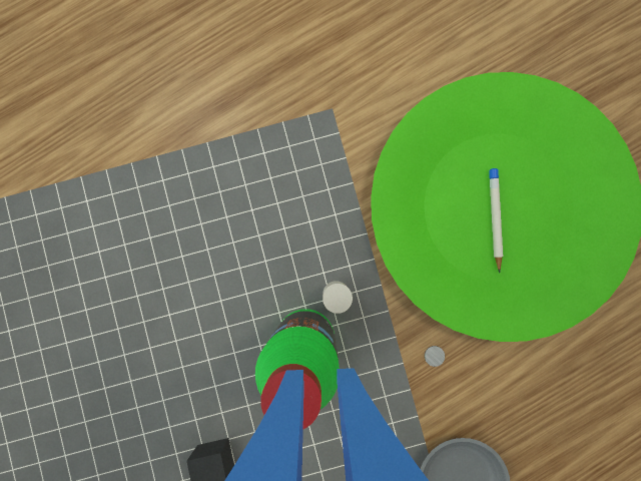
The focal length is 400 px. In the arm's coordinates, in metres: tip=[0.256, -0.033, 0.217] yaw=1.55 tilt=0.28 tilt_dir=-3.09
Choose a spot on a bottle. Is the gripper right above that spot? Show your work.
Bottle: pixel (300, 353)
Going straight down, the gripper lands at: (322, 298)
Gap right in the image ≈ -0.013 m
Gap up in the image ≈ -0.018 m
Image right, in the arm's axes = (cos(yaw), sin(yaw)) = (cos(1.55), sin(1.55)) = (0.021, 1.000)
Image up, in the arm's axes = (-sin(yaw), cos(yaw)) = (-1.000, 0.021)
Move = gap right * image right + gap up * image up = -0.013 * (0.021, 1.000) + (-0.018) * (-1.000, 0.021) = (0.018, -0.013) m
Target = tip + move = (0.256, -0.033) + (0.018, -0.013) = (0.274, -0.046) m
Length of the move = sqrt(0.018^2 + (-0.013)^2) = 0.022 m
Lined up (within 0.02 m)? 0.022 >= 0.02, so no
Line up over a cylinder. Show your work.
Cylinder: pixel (337, 297)
Going straight down, the gripper lands at: (322, 298)
Gap right in the image ≈ 0.012 m
Gap up in the image ≈ 0.004 m
Image right, in the arm's axes = (cos(yaw), sin(yaw)) = (cos(1.55), sin(1.55)) = (0.021, 1.000)
Image up, in the arm's axes = (-sin(yaw), cos(yaw)) = (-1.000, 0.021)
Move = gap right * image right + gap up * image up = 0.012 * (0.021, 1.000) + 0.004 * (-1.000, 0.021) = (-0.004, 0.012) m
Target = tip + move = (0.256, -0.033) + (-0.004, 0.012) = (0.252, -0.021) m
Length of the move = sqrt((-0.004)^2 + 0.012^2) = 0.013 m
Lined up to begin with (within 0.02 m)? 0.013 < 0.02, so yes
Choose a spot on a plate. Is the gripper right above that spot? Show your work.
Plate: pixel (542, 204)
Going straight down, the gripper lands at: (322, 298)
Gap right in the image ≈ 0.198 m
Gap up in the image ≈ 0.077 m
Image right, in the arm's axes = (cos(yaw), sin(yaw)) = (cos(1.55), sin(1.55)) = (0.021, 1.000)
Image up, in the arm's axes = (-sin(yaw), cos(yaw)) = (-1.000, 0.021)
Move = gap right * image right + gap up * image up = 0.198 * (0.021, 1.000) + 0.077 * (-1.000, 0.021) = (-0.073, 0.200) m
Target = tip + move = (0.256, -0.033) + (-0.073, 0.200) = (0.183, 0.167) m
Length of the move = sqrt((-0.073)^2 + 0.200^2) = 0.213 m
Lined up (within 0.02 m)? 0.213 >= 0.02, so no
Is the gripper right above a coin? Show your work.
Coin: pixel (434, 356)
Going straight down, the gripper lands at: (322, 298)
Gap right in the image ≈ 0.097 m
Gap up in the image ≈ -0.054 m
Image right, in the arm's axes = (cos(yaw), sin(yaw)) = (cos(1.55), sin(1.55)) = (0.021, 1.000)
Image up, in the arm's axes = (-sin(yaw), cos(yaw)) = (-1.000, 0.021)
Move = gap right * image right + gap up * image up = 0.097 * (0.021, 1.000) + (-0.054) * (-1.000, 0.021) = (0.056, 0.096) m
Target = tip + move = (0.256, -0.033) + (0.056, 0.096) = (0.312, 0.063) m
Length of the move = sqrt(0.056^2 + 0.096^2) = 0.111 m
Lined up (within 0.02 m)? 0.111 >= 0.02, so no
